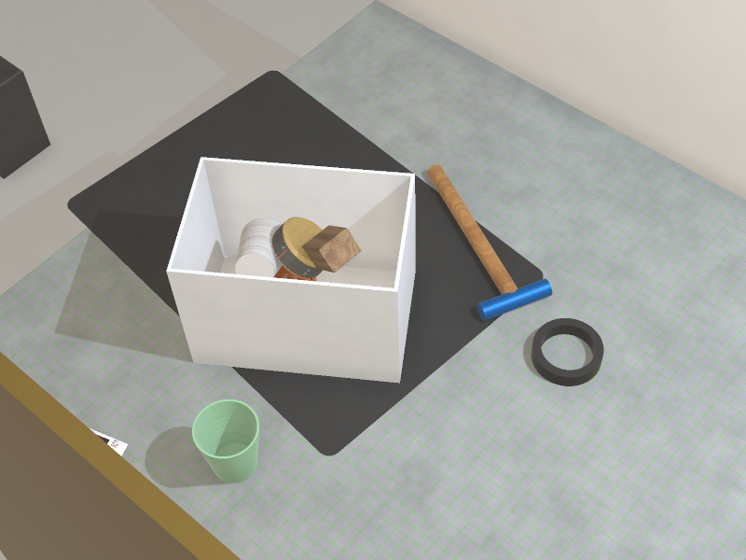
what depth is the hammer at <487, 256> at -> 1.71 meters.
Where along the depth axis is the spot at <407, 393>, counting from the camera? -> 1.60 meters.
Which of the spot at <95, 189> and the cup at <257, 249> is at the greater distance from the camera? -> The spot at <95, 189>.
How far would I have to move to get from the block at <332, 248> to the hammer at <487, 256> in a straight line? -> 0.31 meters.
